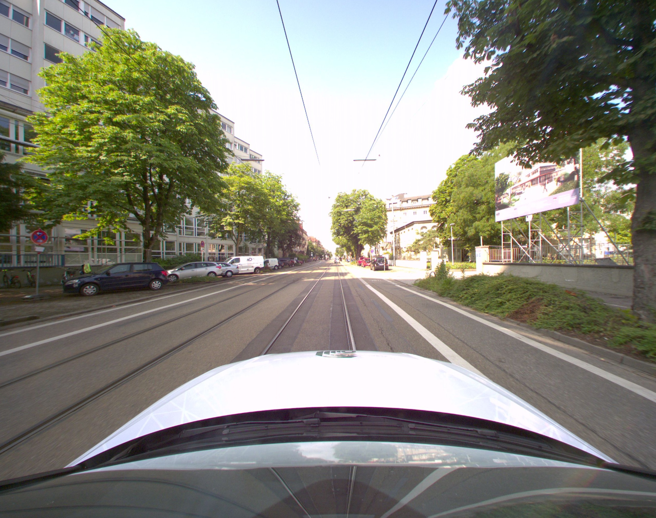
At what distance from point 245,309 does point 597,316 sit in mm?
8261

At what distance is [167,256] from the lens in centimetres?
3185

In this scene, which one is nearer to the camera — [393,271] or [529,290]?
[529,290]

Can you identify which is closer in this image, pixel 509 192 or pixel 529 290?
pixel 529 290

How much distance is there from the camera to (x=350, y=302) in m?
8.33

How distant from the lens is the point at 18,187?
11.8 meters

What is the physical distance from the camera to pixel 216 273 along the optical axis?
20.1 metres

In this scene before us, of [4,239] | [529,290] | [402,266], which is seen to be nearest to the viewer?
[529,290]

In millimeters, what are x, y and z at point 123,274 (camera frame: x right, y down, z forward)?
(-10645, 862, 12471)

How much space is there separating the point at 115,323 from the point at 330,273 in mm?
18243

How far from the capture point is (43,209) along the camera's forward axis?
38.6 feet

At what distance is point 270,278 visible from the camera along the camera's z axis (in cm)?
1866

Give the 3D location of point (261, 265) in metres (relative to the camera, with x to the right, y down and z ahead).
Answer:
(-7.93, 0.91, 27.48)

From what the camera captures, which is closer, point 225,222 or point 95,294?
point 95,294

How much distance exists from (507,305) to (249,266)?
24248 millimetres

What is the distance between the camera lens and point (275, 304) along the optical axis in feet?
26.6

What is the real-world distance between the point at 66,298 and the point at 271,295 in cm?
881

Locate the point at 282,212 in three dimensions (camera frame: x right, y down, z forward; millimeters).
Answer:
(-8061, -7229, 39626)

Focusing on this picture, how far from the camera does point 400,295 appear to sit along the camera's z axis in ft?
32.2

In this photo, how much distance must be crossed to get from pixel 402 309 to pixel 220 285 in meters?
11.6

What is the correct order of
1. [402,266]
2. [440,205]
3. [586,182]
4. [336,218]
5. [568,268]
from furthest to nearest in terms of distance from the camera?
[336,218] > [440,205] > [402,266] > [568,268] > [586,182]

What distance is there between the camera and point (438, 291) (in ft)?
34.3

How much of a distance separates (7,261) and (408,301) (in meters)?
26.4
